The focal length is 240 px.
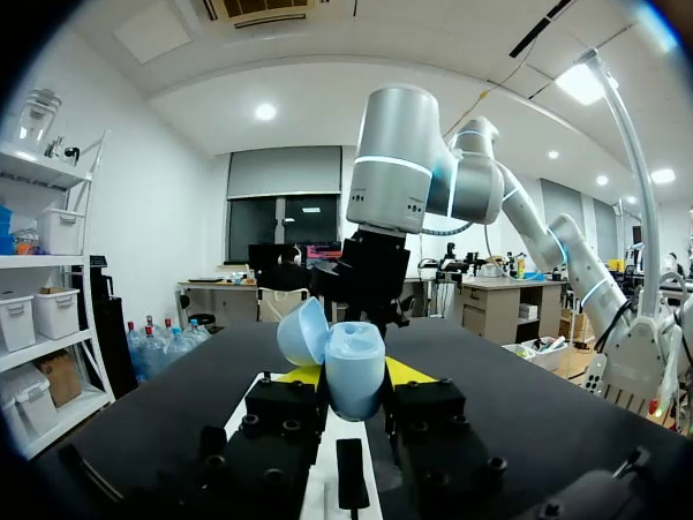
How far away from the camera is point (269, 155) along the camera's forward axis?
2.90 meters

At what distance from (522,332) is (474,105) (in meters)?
2.17

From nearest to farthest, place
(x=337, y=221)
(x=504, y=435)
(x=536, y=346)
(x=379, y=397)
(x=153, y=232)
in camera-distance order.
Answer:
(x=379, y=397)
(x=504, y=435)
(x=536, y=346)
(x=153, y=232)
(x=337, y=221)

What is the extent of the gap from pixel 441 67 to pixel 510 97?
28.57 inches

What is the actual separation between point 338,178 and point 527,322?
2.60 metres

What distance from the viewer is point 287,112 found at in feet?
6.89

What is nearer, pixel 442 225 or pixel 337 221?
pixel 442 225

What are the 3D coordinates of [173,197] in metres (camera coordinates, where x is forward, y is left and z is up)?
(2.079, 1.871, 0.686)

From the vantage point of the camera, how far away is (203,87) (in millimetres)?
1440

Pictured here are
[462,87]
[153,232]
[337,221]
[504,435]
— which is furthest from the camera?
[337,221]

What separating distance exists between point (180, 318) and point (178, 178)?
5.052ft

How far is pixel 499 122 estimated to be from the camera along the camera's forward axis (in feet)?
6.29

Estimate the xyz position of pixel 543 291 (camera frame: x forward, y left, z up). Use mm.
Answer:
(1561, -1683, -252)

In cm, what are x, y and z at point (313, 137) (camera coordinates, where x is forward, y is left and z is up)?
(266.1, 41.1, 148.0)

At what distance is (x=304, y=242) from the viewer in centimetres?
294.9

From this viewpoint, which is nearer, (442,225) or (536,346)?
(536,346)

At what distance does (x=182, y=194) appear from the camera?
224.6 cm

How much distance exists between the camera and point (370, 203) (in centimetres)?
26.0

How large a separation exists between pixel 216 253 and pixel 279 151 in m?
1.55

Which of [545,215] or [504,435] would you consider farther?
[545,215]

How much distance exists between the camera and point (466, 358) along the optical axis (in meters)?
0.41

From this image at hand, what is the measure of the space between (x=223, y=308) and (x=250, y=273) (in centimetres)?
67.2

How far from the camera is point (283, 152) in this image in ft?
9.52
